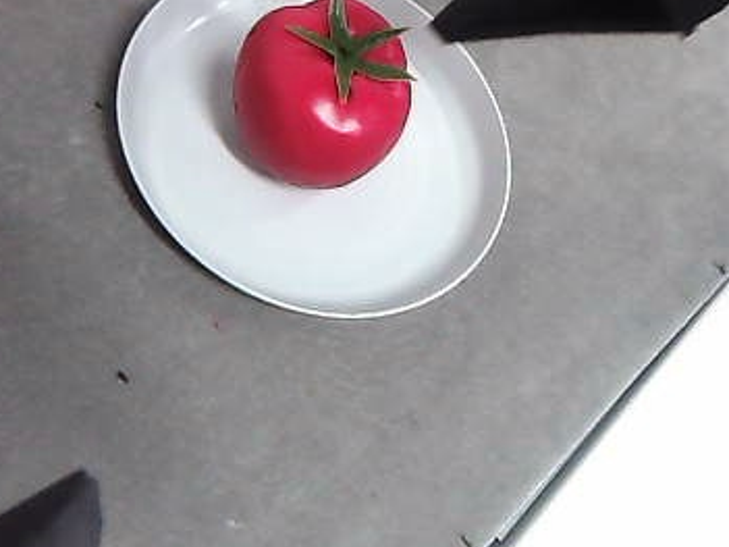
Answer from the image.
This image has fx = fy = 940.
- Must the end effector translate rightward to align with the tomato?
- No
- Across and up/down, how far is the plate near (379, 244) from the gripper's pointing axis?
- 2.6 cm to the left / 7.4 cm down
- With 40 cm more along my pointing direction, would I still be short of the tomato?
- No
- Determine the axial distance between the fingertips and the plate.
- 31.1 cm
